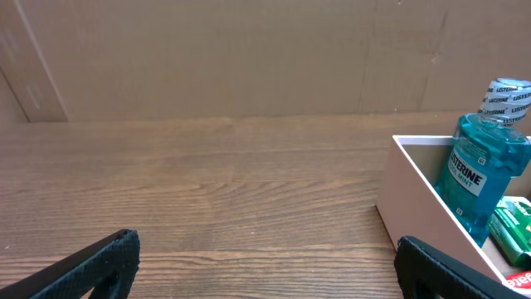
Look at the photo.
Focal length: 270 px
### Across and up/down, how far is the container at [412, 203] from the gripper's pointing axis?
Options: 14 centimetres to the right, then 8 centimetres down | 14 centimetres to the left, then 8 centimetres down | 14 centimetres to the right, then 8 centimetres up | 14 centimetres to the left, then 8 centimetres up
14 centimetres to the right, then 8 centimetres down

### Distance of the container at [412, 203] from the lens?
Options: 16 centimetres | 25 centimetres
25 centimetres

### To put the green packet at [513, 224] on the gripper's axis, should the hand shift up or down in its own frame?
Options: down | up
down

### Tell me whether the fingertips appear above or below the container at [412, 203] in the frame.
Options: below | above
below

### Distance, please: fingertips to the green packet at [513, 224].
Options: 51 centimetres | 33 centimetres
33 centimetres

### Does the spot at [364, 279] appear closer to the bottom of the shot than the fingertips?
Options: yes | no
yes

